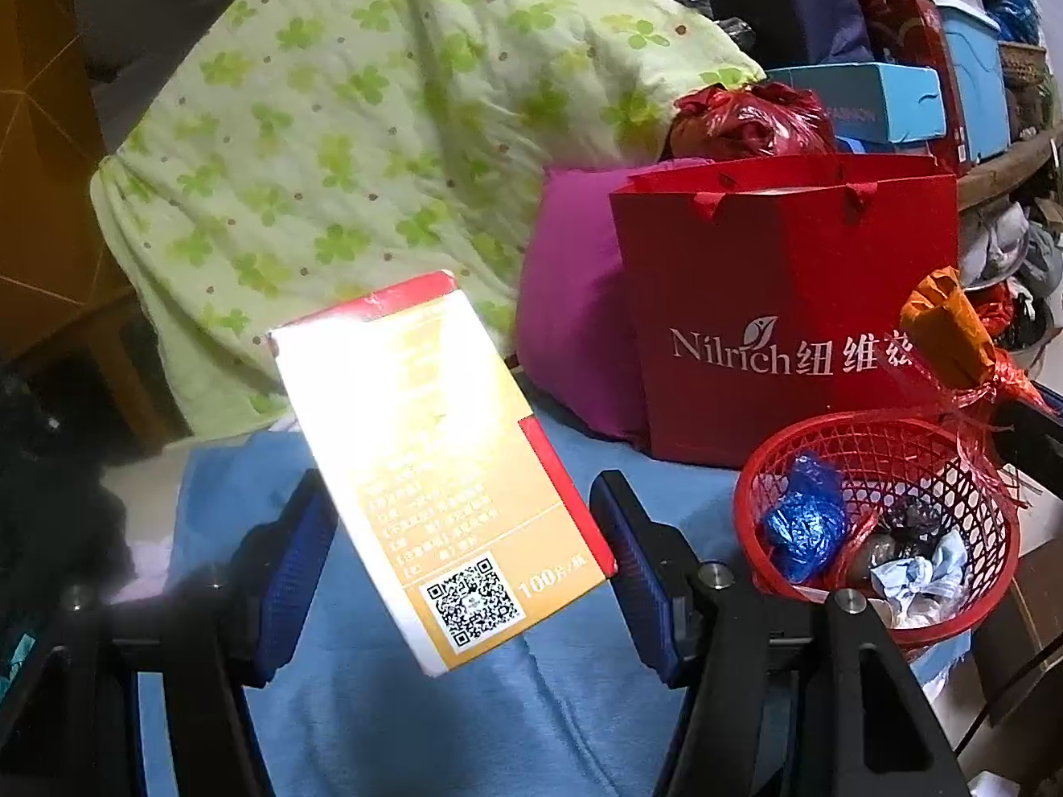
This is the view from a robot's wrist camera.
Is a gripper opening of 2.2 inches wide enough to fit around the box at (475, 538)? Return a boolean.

true

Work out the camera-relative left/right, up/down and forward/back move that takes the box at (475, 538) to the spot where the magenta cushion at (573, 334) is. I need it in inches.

right: 5.8 inches / up: 2.2 inches / forward: 21.5 inches

